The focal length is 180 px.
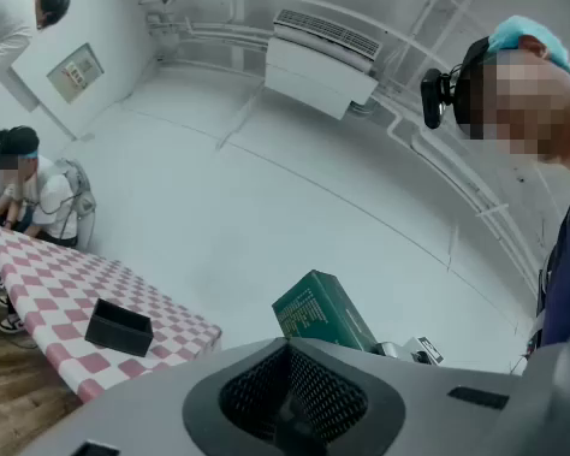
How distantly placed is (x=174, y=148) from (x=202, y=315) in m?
1.49

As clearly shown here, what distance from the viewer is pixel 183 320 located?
0.90 m

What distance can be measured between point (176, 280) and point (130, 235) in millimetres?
578

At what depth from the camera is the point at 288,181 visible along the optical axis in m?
1.52

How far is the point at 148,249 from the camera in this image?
1.22 m

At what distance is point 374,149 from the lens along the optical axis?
1.78 metres

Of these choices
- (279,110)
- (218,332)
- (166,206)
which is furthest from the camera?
(279,110)

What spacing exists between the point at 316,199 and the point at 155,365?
4.770ft

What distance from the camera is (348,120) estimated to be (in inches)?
73.07

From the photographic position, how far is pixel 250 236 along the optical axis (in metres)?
1.34

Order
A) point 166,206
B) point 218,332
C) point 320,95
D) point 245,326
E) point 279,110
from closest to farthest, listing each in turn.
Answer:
point 218,332, point 245,326, point 166,206, point 320,95, point 279,110

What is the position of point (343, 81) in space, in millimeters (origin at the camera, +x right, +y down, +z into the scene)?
(475, -1234, 1272)

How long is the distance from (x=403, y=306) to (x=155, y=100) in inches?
134.68

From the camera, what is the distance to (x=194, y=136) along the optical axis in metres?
1.57

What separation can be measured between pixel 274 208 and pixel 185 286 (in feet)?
2.94

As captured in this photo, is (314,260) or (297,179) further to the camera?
(297,179)

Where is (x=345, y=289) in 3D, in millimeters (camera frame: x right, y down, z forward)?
(473, 472, 1313)

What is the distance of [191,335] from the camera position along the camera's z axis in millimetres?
785

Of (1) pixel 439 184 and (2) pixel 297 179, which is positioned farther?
(1) pixel 439 184

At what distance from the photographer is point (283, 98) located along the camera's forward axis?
185.3 cm

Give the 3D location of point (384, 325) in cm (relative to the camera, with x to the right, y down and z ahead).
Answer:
(82.4, 79.4, 125.8)

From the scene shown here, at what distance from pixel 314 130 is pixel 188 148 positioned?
123.1cm

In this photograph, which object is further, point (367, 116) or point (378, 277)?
point (367, 116)
